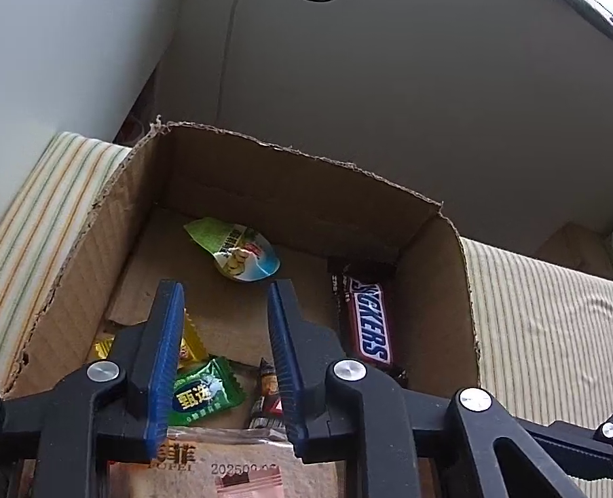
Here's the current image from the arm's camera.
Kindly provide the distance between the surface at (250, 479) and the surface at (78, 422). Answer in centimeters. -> about 8.5 cm
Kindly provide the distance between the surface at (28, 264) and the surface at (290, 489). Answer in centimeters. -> about 17.1 cm
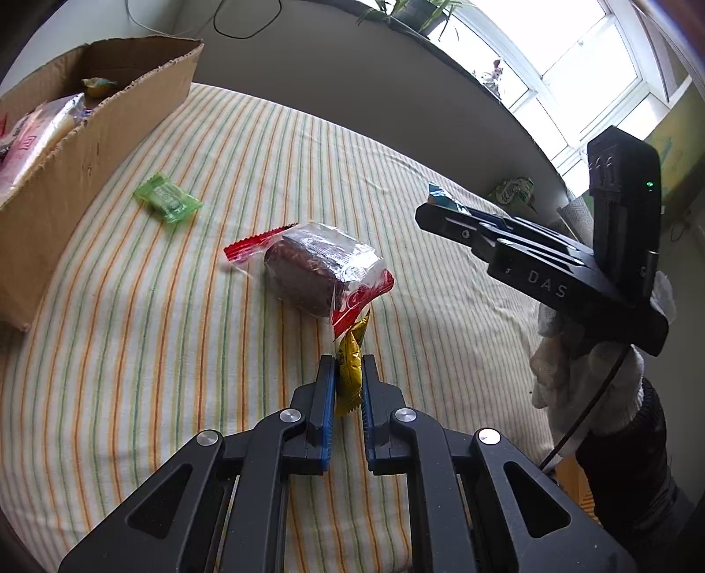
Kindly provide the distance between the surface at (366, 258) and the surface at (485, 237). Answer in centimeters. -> about 6.4 cm
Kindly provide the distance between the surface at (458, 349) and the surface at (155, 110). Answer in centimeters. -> about 29.0 cm
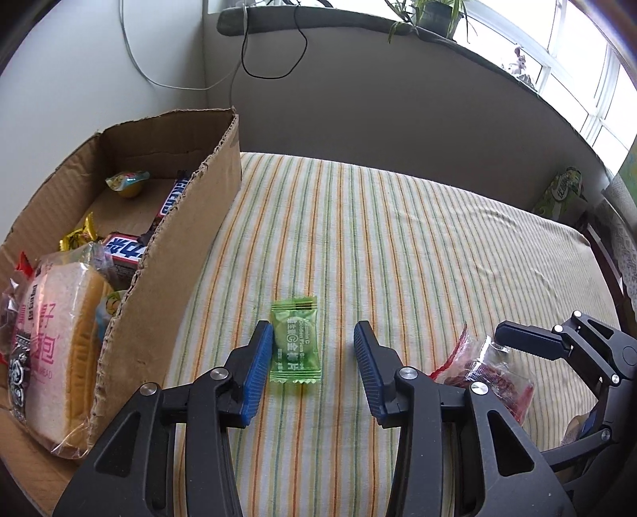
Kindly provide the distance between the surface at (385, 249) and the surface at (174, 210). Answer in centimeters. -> about 13.3 cm
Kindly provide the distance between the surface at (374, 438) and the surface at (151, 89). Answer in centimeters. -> about 52.6 cm
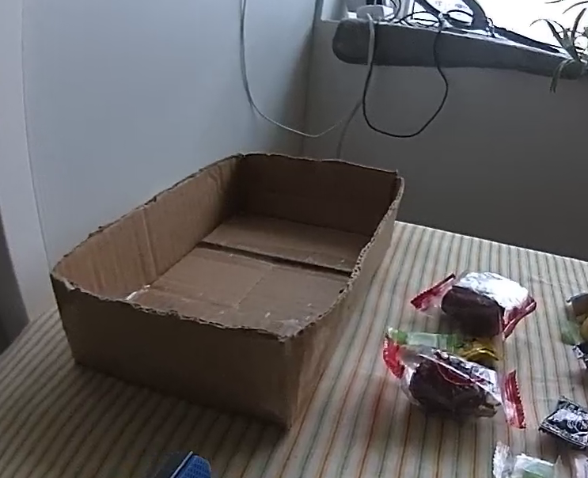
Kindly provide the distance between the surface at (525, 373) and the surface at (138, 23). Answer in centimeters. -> about 42.1 cm
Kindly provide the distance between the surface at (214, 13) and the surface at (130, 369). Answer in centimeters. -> about 40.8 cm
